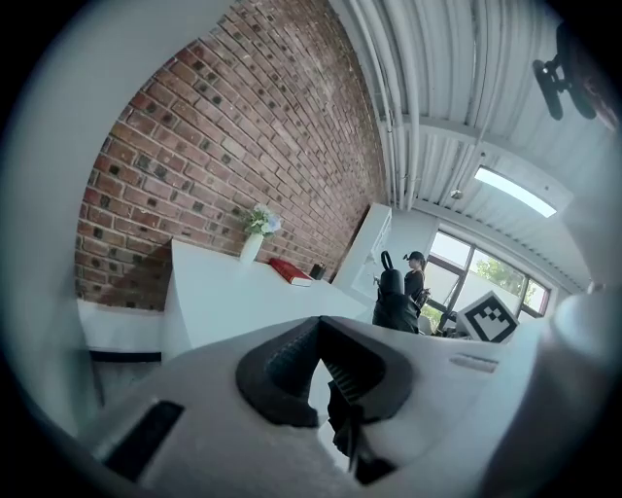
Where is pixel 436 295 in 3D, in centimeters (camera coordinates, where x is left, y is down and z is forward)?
(-250.0, 102.8, 247.0)

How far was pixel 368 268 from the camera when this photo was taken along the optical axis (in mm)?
2430

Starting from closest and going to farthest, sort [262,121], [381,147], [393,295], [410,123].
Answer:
[393,295]
[262,121]
[410,123]
[381,147]

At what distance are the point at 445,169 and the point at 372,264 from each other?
6.363 feet

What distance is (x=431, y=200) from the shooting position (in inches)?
98.31

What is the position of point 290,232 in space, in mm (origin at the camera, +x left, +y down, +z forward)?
(188, -93, 1030)

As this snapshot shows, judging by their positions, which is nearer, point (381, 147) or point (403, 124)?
point (403, 124)

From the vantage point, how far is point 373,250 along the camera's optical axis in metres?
1.91

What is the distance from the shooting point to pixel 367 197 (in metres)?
1.87

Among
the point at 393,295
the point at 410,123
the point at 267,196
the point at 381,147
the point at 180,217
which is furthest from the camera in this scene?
the point at 381,147

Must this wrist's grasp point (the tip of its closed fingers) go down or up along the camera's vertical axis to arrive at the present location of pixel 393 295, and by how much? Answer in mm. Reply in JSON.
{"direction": "down", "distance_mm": 24}

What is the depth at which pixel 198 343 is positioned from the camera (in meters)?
0.19

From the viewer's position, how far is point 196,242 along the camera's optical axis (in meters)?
0.56

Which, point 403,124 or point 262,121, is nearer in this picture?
point 262,121

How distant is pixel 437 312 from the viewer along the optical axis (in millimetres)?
2336

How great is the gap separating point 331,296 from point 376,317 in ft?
2.72

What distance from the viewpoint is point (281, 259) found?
1.06m

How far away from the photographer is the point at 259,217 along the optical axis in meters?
0.63

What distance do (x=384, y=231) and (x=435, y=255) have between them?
167.7cm

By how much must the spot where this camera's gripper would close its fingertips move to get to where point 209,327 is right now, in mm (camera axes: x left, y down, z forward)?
(235, 120, 138)

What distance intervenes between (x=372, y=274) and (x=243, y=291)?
8.569 ft

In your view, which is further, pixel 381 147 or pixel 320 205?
pixel 381 147

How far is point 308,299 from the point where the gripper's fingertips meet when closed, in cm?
66.8

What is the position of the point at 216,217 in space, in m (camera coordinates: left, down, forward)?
(0.465, -0.132, 0.598)

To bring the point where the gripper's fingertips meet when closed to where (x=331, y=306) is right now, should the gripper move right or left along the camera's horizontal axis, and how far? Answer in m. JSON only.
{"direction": "right", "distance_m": 0.079}

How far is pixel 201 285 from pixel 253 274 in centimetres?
30.6

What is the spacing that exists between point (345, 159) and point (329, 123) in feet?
1.20
